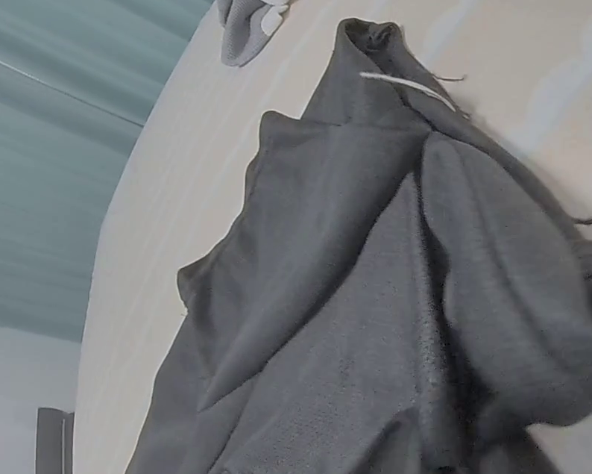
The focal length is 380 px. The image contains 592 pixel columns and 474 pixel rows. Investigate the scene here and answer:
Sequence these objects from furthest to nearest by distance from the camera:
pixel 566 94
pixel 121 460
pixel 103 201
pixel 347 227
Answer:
pixel 103 201
pixel 121 460
pixel 347 227
pixel 566 94

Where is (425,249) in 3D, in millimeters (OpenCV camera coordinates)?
(36, 4, 105)

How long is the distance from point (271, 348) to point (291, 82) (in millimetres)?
195

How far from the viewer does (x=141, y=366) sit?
461 millimetres

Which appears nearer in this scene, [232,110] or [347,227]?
[347,227]

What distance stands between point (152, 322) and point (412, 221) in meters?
0.405

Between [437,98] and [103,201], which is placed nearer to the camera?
[437,98]

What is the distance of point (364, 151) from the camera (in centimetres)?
13.3

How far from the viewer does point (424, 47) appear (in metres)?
0.160

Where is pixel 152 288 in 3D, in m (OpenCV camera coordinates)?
(-0.177, 0.062, 0.487)

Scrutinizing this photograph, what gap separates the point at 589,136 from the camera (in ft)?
0.274

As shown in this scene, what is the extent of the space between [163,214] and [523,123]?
1.665ft

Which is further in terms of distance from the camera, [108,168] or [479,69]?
[108,168]

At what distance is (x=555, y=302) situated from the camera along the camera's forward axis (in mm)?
66

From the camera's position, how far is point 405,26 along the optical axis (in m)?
0.179

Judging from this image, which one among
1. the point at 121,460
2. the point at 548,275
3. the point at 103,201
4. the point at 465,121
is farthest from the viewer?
the point at 103,201

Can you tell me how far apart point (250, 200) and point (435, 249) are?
0.458 feet

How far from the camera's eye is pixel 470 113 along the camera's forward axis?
0.125 m

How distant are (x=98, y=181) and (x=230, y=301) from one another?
1.954 m

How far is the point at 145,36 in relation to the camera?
1.492 m

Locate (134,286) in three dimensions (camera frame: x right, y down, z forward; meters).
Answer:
(-0.247, 0.074, 0.603)

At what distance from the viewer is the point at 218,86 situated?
0.511 metres

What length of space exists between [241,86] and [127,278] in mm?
438
